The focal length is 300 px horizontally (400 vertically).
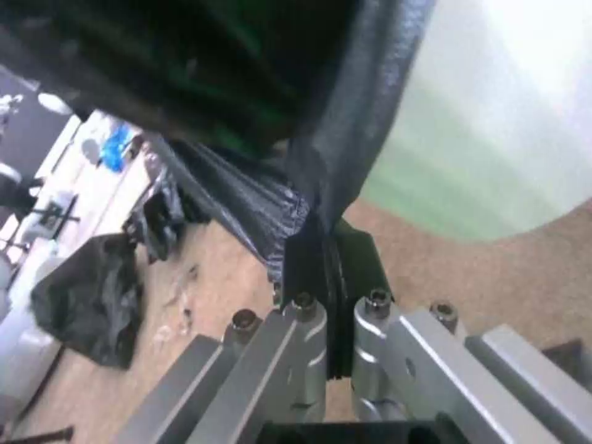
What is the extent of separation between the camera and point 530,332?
11.96 inches

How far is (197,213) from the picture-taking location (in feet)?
2.844
